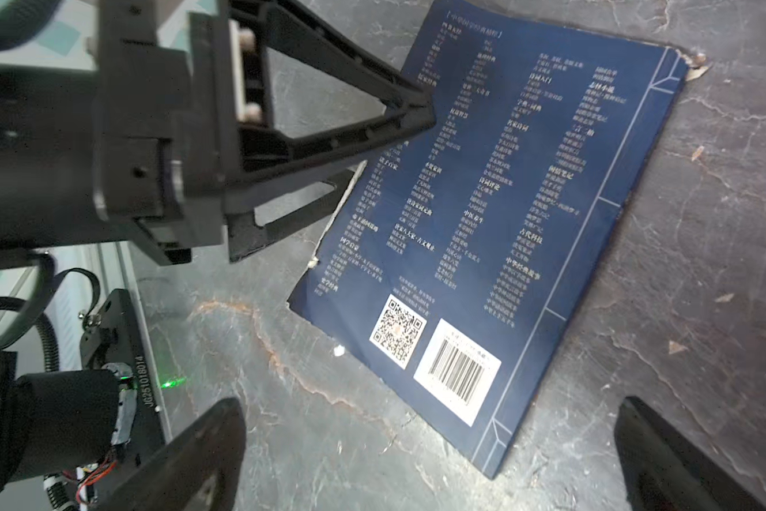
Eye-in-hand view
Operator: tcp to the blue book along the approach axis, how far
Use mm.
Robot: Around 113 millimetres to go.
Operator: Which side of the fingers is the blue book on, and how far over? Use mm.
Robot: About 18 millimetres right, I think.
